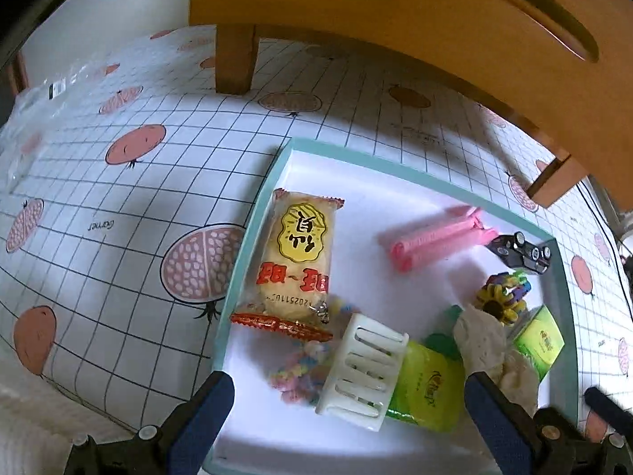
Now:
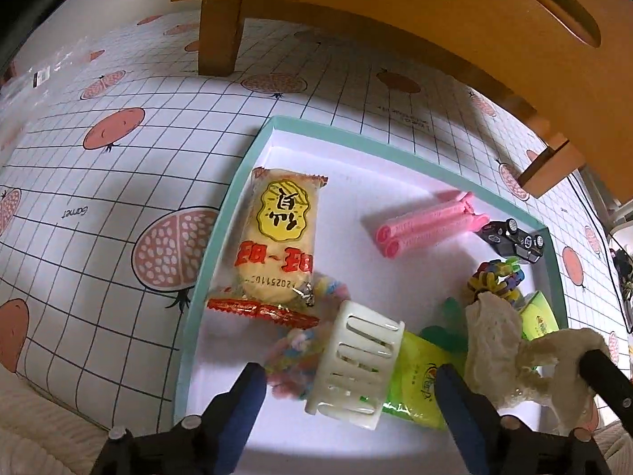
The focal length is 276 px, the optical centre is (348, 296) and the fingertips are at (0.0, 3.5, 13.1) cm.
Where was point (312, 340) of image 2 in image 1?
[328, 351]
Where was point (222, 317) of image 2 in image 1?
[246, 329]
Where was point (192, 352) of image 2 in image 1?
[221, 360]
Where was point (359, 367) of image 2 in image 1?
[366, 374]
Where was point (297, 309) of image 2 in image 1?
[313, 325]
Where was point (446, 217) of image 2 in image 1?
[456, 232]
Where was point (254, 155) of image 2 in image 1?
[275, 175]
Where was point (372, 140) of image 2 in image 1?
[385, 160]
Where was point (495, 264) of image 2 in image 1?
[502, 277]
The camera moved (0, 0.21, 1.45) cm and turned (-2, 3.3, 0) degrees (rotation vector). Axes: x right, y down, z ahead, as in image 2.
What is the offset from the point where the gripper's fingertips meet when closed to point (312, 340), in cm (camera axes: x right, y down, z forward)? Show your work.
In image 1: (328, 351)
Lens distortion: small
Without the rotation = (328, 351) rotated by (2, -3.3, 0) degrees = (312, 341)
Shift in y = 341 - 340 = 1 px, too small to triangulate
Estimated depth ≈ 12.0 cm
Right of the camera = (x - centre x) · depth / focal length = (312 - 348) · 12.0 / 276 = -1.6 cm
Down from the camera = (y - centre y) · depth / focal length = (340 - 296) · 12.0 / 276 = 1.9 cm
Offset = (right, down, depth) - fingertips = (-1.6, 1.9, 12.0) - (0.0, 3.5, 13.1) = (-1.6, -1.6, -1.1) cm
Would closing now pinch that exact spot? maybe
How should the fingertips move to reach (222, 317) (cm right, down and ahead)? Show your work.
In image 1: (246, 329)
Lens distortion: small
Without the rotation = (246, 329) rotated by (2, -3.3, 0) degrees = (228, 320)
Shift in x = 228 - 222 = 6 px, too small to triangulate
Estimated depth ≈ 14.5 cm
Right of the camera ≈ -7.1 cm
Down from the camera ≈ 1.2 cm
Offset = (right, down, depth) - fingertips = (-7.1, 1.2, 14.5) - (0.0, 3.5, 13.1) = (-7.1, -2.3, 1.4) cm
Would closing now pinch that exact spot? no
